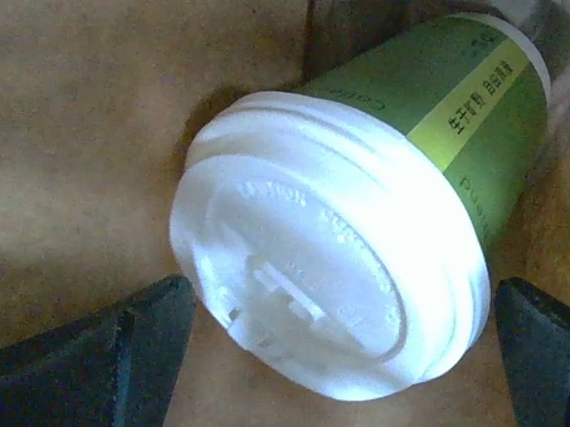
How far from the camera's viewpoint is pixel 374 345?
0.127 meters

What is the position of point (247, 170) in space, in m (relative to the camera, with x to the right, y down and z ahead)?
(-0.008, -0.009, 0.120)

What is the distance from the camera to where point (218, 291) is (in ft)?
0.488

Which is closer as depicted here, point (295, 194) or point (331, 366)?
point (295, 194)

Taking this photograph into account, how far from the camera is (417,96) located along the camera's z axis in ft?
0.427

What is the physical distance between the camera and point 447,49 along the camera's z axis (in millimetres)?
151

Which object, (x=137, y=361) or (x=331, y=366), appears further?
(x=331, y=366)

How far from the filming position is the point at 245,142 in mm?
122

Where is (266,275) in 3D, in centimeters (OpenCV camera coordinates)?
(-0.4, 1.5, 13.7)

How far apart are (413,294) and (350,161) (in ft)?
0.101

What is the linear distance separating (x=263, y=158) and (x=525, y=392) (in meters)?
0.077

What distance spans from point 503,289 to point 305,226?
0.055 meters

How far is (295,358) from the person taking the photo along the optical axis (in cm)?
14.6

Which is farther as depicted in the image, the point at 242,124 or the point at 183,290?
the point at 183,290

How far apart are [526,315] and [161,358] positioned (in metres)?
0.084

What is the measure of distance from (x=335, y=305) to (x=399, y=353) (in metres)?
0.019

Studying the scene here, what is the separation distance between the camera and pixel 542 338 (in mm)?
103

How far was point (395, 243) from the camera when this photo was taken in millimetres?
109

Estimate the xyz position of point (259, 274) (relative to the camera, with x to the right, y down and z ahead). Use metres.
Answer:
(-0.006, 0.015, 0.138)

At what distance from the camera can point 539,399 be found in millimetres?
105
